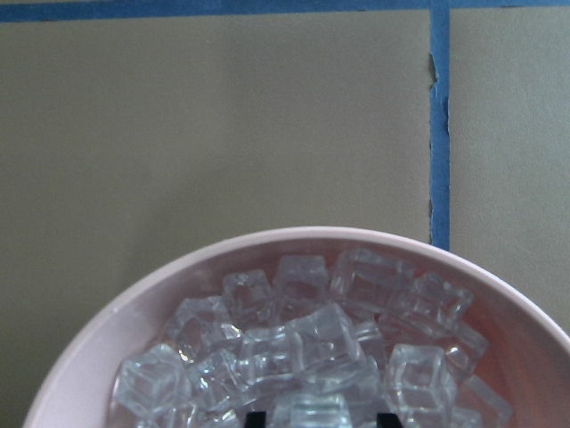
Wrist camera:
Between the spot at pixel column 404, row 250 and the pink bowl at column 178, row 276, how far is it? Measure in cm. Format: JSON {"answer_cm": 7}
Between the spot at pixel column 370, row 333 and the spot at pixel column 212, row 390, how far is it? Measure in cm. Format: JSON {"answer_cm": 7}
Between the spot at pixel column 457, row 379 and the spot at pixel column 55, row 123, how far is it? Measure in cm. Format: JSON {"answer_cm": 24}
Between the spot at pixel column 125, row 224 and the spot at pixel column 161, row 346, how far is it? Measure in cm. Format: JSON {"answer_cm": 8}
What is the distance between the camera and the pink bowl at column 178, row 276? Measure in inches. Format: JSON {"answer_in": 5}
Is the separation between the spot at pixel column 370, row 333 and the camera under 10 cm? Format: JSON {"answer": false}
